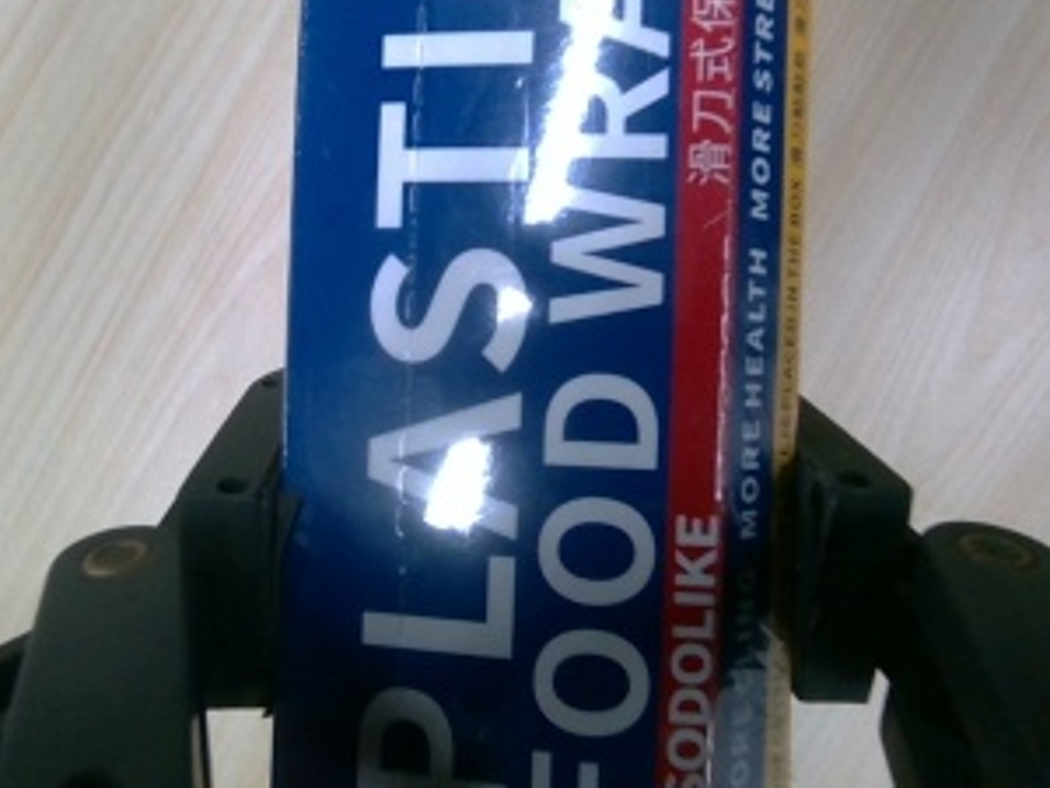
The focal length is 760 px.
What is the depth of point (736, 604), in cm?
7.2
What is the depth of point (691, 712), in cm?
7.1
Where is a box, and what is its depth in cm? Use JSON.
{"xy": [554, 96], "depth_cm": 7.5}
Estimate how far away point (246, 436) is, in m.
0.09
